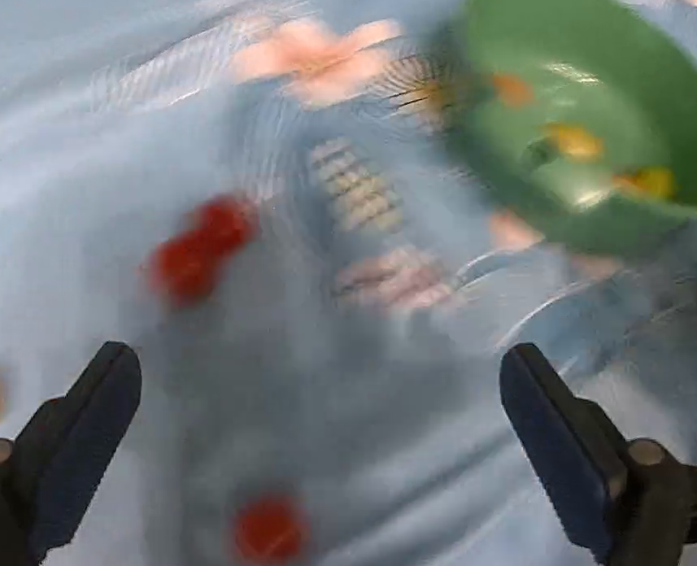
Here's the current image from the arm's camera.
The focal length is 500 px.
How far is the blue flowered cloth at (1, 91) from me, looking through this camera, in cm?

23.4 centimeters

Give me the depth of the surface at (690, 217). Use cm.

19.2 centimeters

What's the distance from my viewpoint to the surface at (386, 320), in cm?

20.4 centimeters

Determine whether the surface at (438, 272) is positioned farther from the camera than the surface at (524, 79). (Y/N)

N

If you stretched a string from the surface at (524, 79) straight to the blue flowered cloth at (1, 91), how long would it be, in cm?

34.9 centimeters

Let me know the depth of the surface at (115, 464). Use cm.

18.1 centimeters

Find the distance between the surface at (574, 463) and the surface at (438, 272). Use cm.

13.9 centimeters

